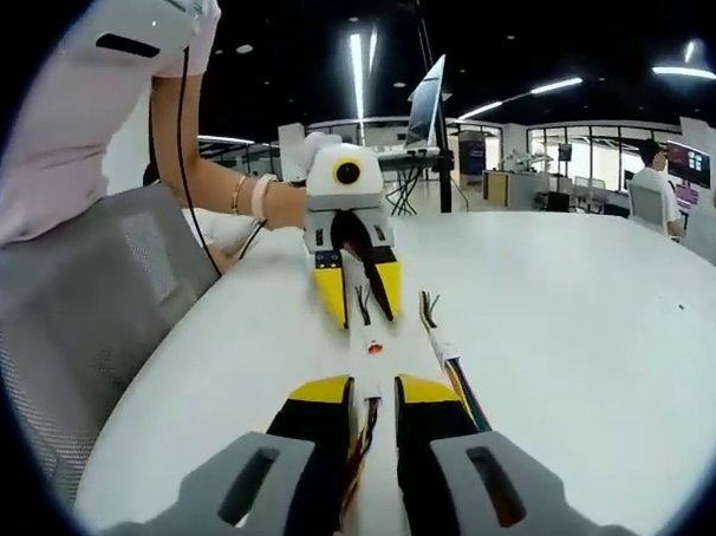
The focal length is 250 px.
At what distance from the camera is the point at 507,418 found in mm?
98

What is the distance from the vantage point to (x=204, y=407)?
12.1 cm

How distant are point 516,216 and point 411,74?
4.428 metres

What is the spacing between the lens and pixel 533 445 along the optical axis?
77 mm

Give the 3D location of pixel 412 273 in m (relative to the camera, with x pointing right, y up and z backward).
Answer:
(0.062, -0.006, -0.277)

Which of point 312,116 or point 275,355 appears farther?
point 312,116

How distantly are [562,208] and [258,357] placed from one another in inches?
189.60

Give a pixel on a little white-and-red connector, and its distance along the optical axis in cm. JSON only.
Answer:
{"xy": [372, 344], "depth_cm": 17.5}

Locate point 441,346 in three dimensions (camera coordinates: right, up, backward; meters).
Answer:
(0.058, -0.055, -0.162)

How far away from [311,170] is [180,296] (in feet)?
0.684

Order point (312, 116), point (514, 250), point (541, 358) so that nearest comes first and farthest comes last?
1. point (541, 358)
2. point (514, 250)
3. point (312, 116)

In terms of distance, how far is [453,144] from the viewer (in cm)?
491.0

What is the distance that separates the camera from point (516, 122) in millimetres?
4540

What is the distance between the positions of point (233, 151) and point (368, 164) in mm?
6226

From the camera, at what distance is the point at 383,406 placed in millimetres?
122

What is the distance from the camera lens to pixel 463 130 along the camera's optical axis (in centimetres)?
484.7

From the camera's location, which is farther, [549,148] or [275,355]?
[549,148]

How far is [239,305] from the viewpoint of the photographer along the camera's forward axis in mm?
245
